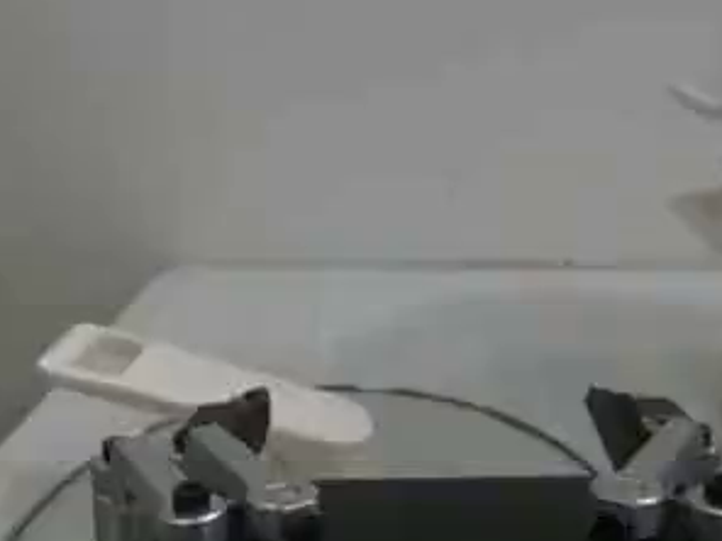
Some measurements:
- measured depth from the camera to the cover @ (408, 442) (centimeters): 46.9
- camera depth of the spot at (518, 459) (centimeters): 44.8
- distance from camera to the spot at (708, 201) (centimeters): 39.5
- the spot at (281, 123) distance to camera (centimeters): 71.9
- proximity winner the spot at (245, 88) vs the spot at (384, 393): spot at (384, 393)
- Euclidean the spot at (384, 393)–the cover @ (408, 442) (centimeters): 6.3
